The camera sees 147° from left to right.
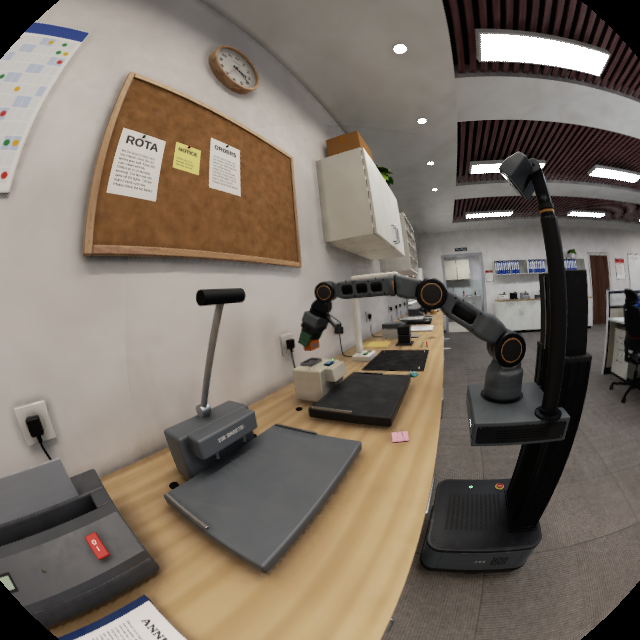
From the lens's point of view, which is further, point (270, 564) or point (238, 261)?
point (238, 261)

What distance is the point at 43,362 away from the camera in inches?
10.66

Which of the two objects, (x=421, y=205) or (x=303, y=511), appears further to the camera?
(x=421, y=205)

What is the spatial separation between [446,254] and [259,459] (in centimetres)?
697.5

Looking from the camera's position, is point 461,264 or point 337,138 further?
point 461,264

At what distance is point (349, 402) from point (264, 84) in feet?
5.112

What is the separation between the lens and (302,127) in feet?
4.004

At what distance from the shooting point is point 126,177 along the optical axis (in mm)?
417

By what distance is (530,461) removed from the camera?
574 mm

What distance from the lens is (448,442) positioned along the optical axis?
5.342ft

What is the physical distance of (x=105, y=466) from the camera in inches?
13.91

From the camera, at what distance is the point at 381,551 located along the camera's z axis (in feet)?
0.751

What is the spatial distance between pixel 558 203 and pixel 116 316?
678.1cm

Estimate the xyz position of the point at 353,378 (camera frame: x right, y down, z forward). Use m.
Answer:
(0.127, 0.222, 0.922)

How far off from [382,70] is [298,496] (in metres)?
2.219

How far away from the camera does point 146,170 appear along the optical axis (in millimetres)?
464

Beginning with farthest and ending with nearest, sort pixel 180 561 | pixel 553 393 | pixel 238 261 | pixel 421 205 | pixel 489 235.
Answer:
pixel 489 235 > pixel 421 205 > pixel 238 261 > pixel 553 393 > pixel 180 561

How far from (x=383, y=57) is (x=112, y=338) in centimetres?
205.6

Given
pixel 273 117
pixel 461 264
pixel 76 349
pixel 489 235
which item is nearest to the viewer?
pixel 76 349

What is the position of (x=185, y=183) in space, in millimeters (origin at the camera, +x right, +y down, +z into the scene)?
(-398, -404, 584)

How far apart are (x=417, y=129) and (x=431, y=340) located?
2.014 metres

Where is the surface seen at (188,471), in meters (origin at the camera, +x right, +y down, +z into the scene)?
(-0.257, 0.296, 0.375)

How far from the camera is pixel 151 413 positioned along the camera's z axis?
1.640 ft
